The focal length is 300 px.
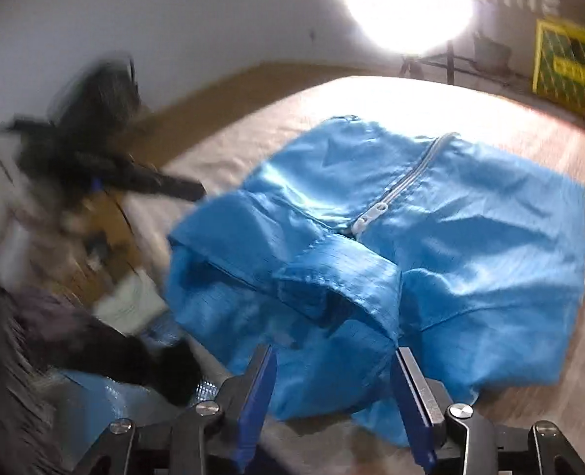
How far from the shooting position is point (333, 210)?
267mm

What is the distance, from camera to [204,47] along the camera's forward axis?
2.17 meters

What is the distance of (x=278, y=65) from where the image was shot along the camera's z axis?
234.9cm

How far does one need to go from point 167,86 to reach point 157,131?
0.66 metres

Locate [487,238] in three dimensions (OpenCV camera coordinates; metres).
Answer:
(0.149, -0.002, 0.199)

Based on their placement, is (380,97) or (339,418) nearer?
(339,418)

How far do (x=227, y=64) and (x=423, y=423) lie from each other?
2.88m

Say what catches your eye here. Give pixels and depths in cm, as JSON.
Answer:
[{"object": "bright blue garment", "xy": [449, 247], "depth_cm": 20.5}, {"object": "pale grey zipper", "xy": [371, 216], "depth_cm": 24.7}]

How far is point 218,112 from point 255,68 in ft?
3.36

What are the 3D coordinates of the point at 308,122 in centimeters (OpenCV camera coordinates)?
(2.5, -20.4, 51.1)

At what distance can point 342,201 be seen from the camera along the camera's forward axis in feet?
0.91

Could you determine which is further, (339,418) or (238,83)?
(238,83)

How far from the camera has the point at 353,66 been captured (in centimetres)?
190.4

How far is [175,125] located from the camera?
185.3 cm

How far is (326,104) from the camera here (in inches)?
22.06

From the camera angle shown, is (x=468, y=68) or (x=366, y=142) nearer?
(x=366, y=142)

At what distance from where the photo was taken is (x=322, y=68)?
199.7cm

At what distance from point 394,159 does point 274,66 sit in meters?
2.48
